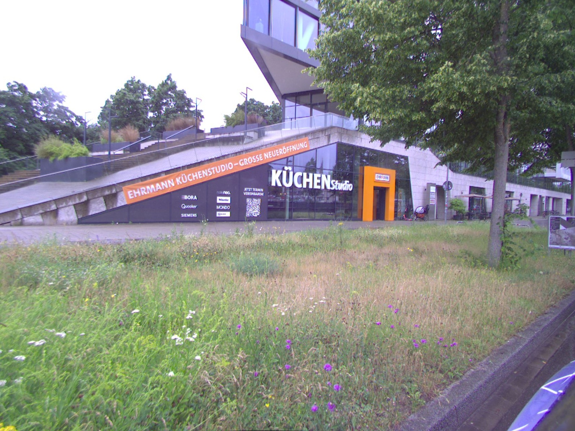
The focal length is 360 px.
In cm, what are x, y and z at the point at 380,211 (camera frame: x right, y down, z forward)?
(760, -30, 2991)

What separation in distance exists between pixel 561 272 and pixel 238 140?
59.9ft

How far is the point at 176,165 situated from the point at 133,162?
141 inches

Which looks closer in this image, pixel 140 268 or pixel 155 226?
pixel 140 268

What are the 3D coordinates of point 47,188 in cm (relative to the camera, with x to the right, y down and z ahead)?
(-989, -108, 1412)

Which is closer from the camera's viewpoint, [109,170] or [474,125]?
[474,125]

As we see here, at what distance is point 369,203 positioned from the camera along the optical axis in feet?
89.2

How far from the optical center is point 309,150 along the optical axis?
23.0 metres

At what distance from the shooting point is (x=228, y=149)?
2060cm

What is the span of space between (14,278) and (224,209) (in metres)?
14.7

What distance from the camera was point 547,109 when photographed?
8482mm

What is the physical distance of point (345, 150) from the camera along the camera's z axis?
46817mm

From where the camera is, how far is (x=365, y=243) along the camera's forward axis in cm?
1040

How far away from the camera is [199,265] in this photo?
6.39 metres

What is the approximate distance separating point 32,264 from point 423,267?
656cm

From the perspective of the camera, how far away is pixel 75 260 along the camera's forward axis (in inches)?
223

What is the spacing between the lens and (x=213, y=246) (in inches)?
330

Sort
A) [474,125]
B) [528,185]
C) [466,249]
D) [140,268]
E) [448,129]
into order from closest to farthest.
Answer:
1. [140,268]
2. [474,125]
3. [448,129]
4. [466,249]
5. [528,185]

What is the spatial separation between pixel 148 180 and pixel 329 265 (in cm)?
1245

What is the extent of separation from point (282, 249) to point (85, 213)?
10460mm

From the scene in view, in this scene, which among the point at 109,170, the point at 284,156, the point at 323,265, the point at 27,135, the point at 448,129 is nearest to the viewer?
the point at 323,265

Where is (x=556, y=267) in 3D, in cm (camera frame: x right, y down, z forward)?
(562, 105, 786)

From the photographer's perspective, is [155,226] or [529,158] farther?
[529,158]
